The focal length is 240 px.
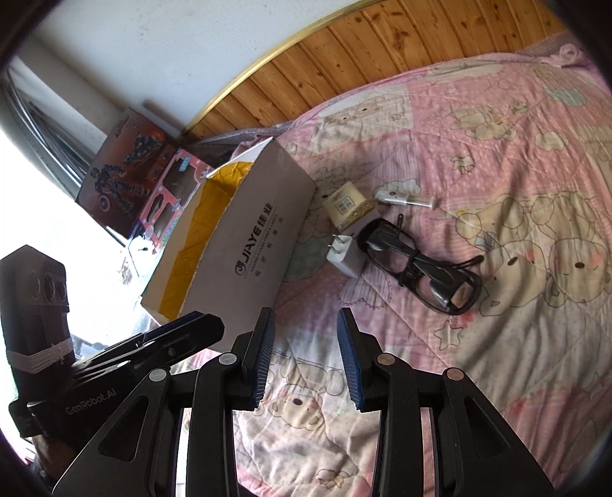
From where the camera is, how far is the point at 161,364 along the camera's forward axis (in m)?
0.10

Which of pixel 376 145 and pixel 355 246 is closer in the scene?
pixel 355 246

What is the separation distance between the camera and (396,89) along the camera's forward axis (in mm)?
421

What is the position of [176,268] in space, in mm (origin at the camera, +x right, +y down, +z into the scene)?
(-251, 30, 422)

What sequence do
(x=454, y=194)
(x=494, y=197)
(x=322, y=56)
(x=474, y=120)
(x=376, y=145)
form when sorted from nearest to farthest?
1. (x=494, y=197)
2. (x=454, y=194)
3. (x=474, y=120)
4. (x=376, y=145)
5. (x=322, y=56)

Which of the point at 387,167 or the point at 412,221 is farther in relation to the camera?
the point at 387,167

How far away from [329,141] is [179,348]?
469 mm

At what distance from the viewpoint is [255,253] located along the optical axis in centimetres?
29.8

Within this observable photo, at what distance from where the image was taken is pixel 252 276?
294 millimetres

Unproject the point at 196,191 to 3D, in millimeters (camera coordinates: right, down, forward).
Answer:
(-227, -132, 457)

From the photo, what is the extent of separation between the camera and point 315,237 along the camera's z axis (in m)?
0.34

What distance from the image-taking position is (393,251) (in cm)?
25.0

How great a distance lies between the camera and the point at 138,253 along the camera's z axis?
71.7cm

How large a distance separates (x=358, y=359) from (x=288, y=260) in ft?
0.89

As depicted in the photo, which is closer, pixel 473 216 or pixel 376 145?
pixel 473 216

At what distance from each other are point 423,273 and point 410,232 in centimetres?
5.5

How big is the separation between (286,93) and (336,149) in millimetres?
302

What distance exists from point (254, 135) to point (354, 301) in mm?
664

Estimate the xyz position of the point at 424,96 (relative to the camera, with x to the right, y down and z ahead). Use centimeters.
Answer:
(24.5, -31.7, 35.0)

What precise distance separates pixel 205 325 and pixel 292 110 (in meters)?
0.67

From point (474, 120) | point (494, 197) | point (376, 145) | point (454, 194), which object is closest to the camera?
point (494, 197)

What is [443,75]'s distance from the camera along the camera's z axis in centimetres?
34.4

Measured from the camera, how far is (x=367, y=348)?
0.285ft
